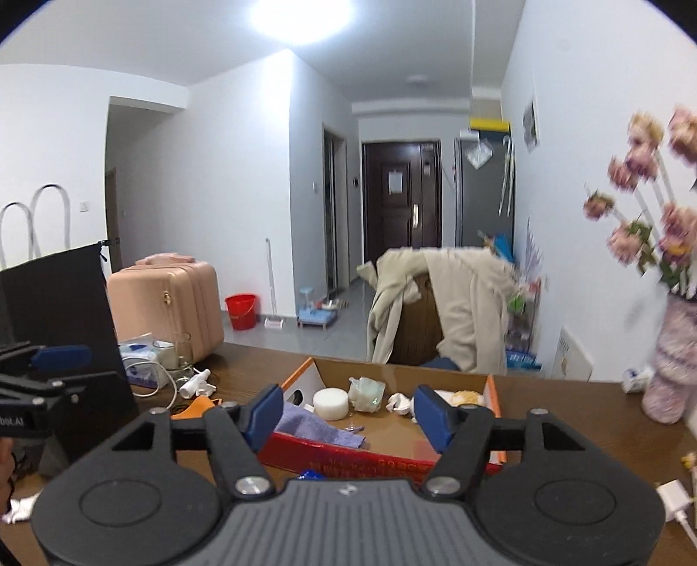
how far apart point column 170, row 342 and point column 340, row 429
I need it in millimeters.
Answer:
428 millimetres
nearer the camera? the cardboard box at column 491, row 394 or point column 487, row 253
Answer:
the cardboard box at column 491, row 394
Work out whether point column 279, row 334 or the purple cloth at column 314, row 428 is the more distant one.
Answer:
point column 279, row 334
What's the camera's distance to point column 340, row 429, in millimeters?
Answer:
503 millimetres
For this image, determine the depth of point column 302, row 271. I need it in millimeters.
Answer:
3165 millimetres
Estimate the distance between the camera and point column 529, row 129. I need it in millimeters.
Answer:
1682 millimetres
